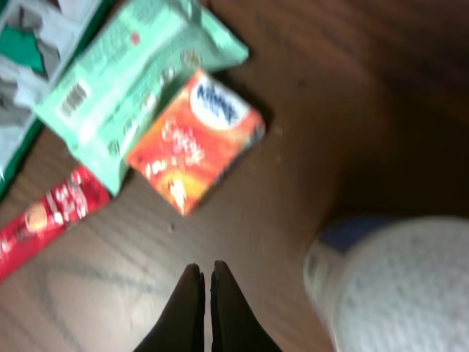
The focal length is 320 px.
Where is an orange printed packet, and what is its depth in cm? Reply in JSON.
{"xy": [209, 125], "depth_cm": 18.5}
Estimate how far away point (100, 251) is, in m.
0.220
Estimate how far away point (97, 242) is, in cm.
22.1
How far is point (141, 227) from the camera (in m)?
0.217
